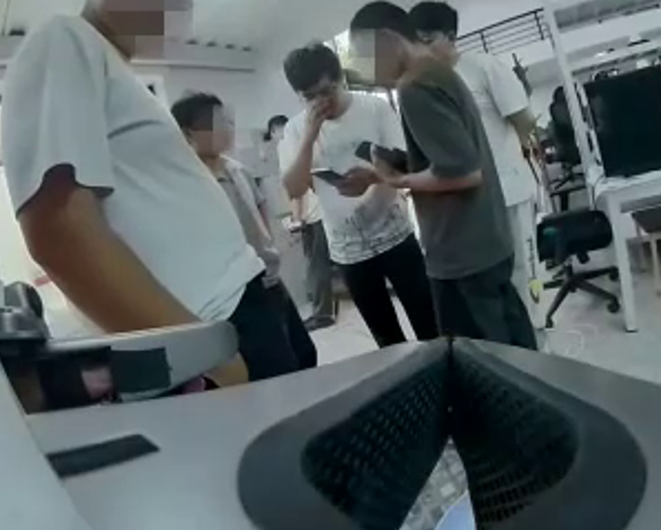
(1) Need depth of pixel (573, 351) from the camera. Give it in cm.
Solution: 130.2
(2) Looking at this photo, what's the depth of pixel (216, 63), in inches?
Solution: 132.5
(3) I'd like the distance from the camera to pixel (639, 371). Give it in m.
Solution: 0.981
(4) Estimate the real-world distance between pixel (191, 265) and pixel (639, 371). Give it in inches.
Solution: 60.4
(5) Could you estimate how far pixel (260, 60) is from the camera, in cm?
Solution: 375.7
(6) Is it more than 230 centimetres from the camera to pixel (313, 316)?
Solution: Yes
